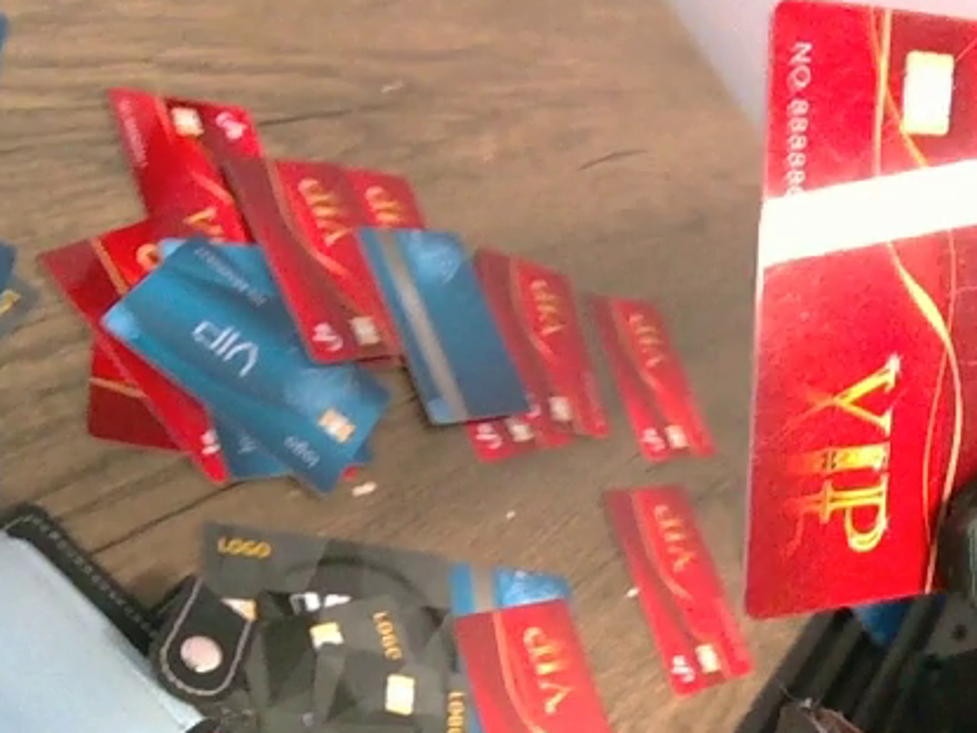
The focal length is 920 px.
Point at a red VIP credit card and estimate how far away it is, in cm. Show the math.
Position in the image: (914, 153)
Opposite edges: (885, 598), (922, 14)
Size in pixels = √((922 − 885)² + (598 − 14)²) = 585 px
Physical size ≈ 8.5 cm
Depth = focal length × physical size / size in pixels = 920 × 8.5 / 585 = 13.4 cm
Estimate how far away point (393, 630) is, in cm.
28.6
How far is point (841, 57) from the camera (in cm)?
12.3
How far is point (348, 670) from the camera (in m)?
0.271
